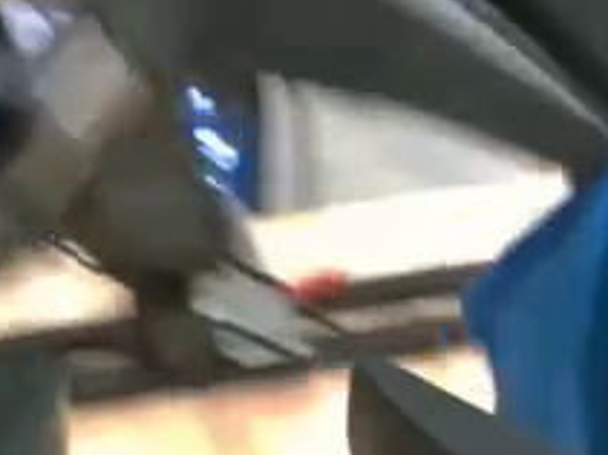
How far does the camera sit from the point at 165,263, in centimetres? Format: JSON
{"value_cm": 55.7}
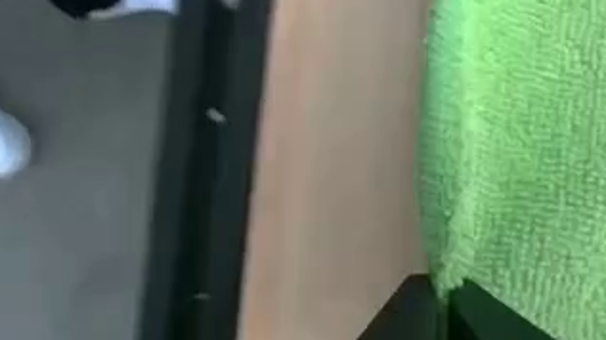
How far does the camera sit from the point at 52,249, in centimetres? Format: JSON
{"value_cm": 86.3}
